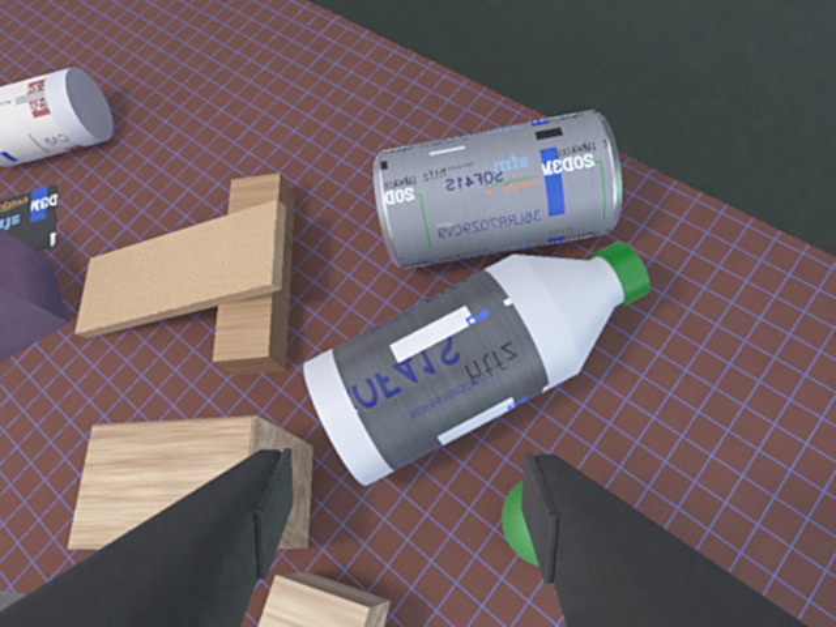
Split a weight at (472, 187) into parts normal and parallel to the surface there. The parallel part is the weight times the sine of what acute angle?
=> 26°.
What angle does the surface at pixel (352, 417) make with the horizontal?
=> 21°.
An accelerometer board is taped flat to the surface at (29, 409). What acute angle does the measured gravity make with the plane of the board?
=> 90°.
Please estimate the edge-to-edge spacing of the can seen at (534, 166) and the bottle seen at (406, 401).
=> 1 cm.
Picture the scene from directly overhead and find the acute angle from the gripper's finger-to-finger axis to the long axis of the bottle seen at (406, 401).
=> 27°.
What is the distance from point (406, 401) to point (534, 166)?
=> 13 cm.
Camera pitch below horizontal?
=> 66°.
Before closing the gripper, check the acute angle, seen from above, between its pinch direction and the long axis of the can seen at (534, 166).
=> 7°.
